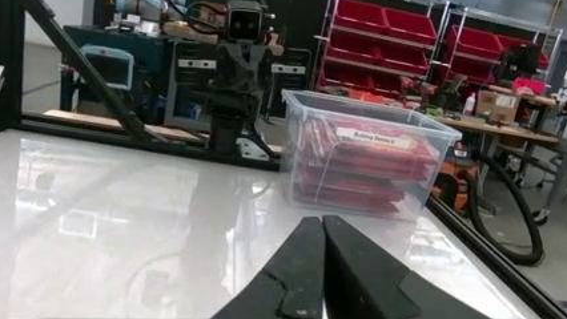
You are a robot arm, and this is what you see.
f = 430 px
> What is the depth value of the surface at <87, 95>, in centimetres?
258.7
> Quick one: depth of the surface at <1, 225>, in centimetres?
42.0
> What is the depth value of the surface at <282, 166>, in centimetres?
71.5
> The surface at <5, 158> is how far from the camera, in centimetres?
56.1
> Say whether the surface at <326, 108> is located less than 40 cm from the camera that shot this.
no
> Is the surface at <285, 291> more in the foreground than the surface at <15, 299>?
yes
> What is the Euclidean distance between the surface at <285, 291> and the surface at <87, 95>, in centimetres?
282.2
